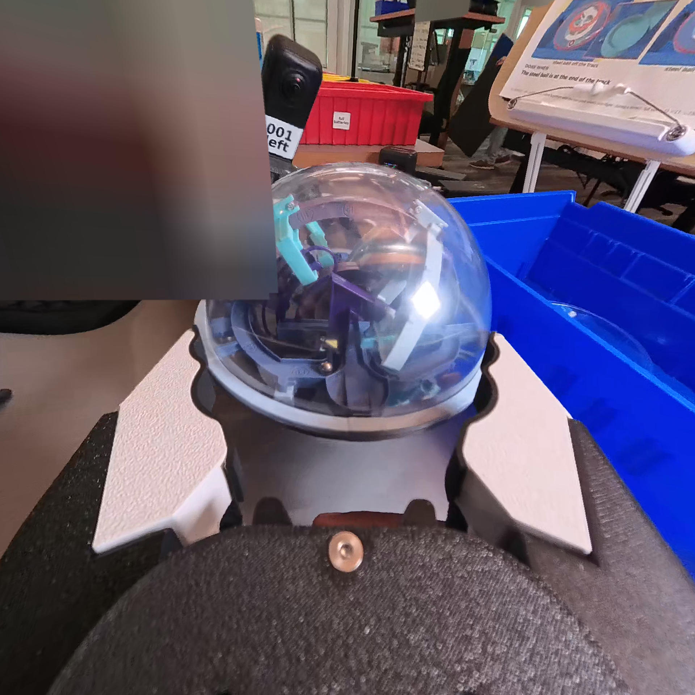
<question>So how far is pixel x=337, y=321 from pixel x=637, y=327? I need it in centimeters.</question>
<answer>33.4</answer>
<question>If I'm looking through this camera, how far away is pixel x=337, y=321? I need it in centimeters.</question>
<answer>11.5</answer>
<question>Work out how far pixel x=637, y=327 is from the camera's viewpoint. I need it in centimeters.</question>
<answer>28.5</answer>
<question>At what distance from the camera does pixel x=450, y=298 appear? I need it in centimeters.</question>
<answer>11.6</answer>
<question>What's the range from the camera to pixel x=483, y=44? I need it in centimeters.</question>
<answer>401.4</answer>
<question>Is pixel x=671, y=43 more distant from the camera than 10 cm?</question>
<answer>Yes</answer>
